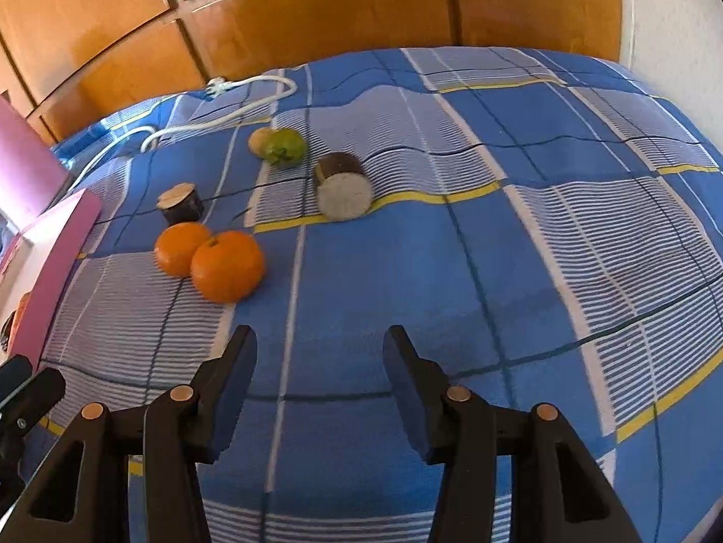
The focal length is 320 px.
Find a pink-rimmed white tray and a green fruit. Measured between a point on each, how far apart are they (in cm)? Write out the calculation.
Pink-rimmed white tray: pixel (65, 249), depth: about 22.2 cm
Green fruit: pixel (285, 147), depth: about 22.4 cm
Offset across the image: about 22.4 cm
Depth offset = 22.4 - 22.2 = 0.2 cm
Total distance = sqrt(offset across the image^2 + depth offset^2) = sqrt(22.4^2 + 0.2^2) = 22.4 cm
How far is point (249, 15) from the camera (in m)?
0.347
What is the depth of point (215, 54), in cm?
39.0
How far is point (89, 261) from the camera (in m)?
0.230
